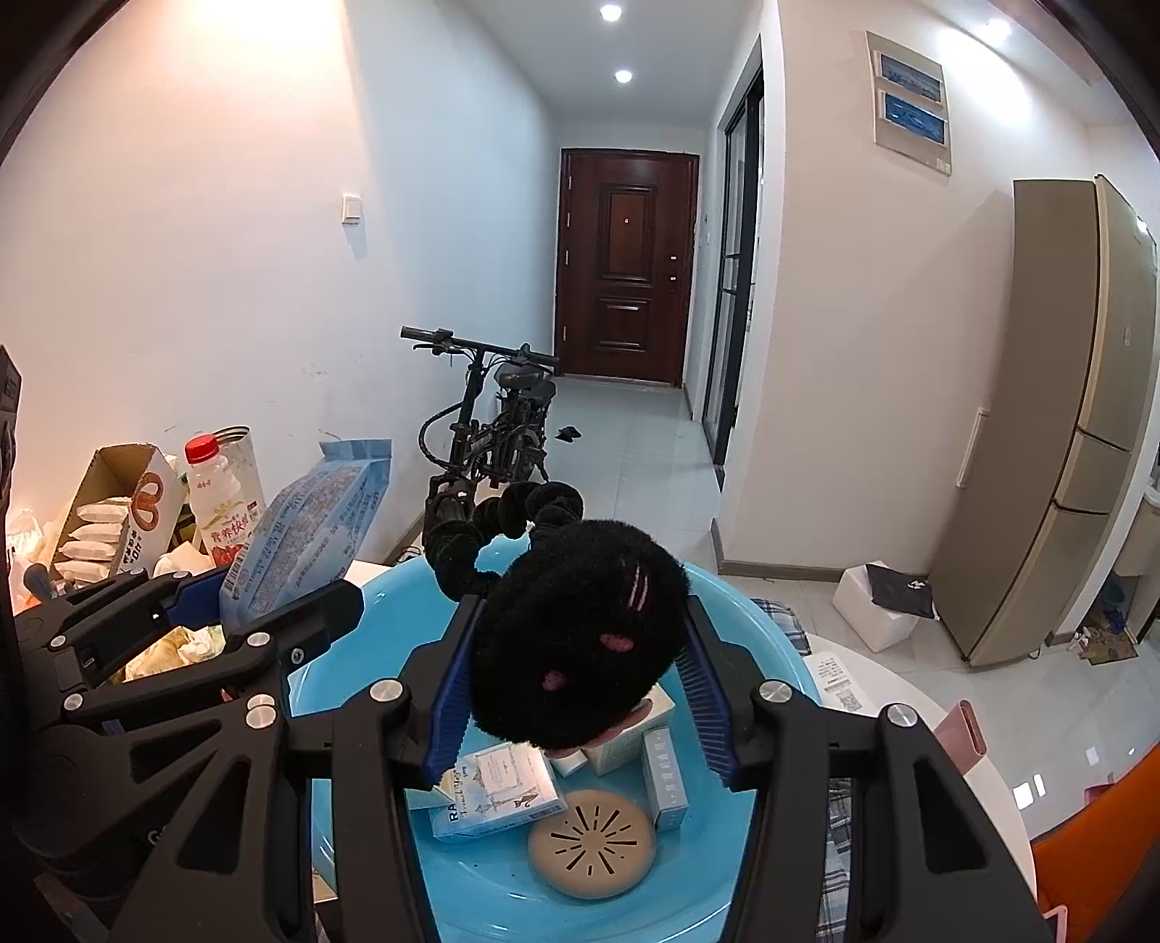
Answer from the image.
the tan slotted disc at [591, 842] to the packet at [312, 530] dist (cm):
24
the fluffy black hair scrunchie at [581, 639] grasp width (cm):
5
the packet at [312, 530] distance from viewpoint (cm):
13
